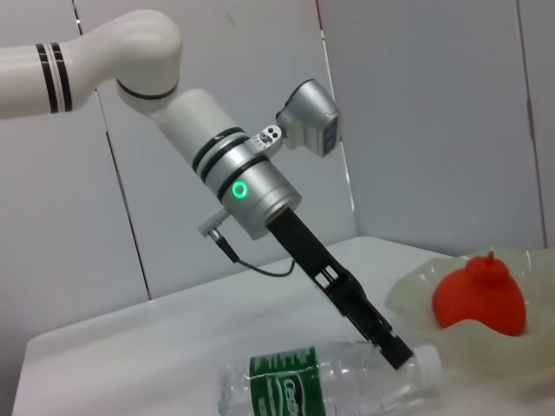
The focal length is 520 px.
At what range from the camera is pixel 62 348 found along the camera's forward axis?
713mm

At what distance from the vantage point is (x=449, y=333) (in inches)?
17.67

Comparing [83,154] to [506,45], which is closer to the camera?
[506,45]

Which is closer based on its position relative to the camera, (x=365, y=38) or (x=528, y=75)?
(x=528, y=75)

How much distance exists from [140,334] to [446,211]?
1.548ft

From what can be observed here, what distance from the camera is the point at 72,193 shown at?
80.8cm

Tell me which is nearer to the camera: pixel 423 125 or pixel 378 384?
pixel 378 384

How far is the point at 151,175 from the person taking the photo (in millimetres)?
850

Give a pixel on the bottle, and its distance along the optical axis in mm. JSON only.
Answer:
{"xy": [329, 386], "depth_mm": 407}

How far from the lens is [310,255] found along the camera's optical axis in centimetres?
41.0

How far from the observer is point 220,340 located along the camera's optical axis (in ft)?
2.092

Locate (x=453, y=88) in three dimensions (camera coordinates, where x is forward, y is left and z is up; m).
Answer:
(0.718, -0.230, 0.164)

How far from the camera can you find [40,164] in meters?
0.788

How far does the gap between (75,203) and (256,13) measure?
17.10 inches

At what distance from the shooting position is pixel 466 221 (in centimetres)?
75.8

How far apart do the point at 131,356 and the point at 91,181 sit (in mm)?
305

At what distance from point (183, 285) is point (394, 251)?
357mm

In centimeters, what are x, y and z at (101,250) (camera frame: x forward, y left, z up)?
(83.2, 28.6, -6.4)
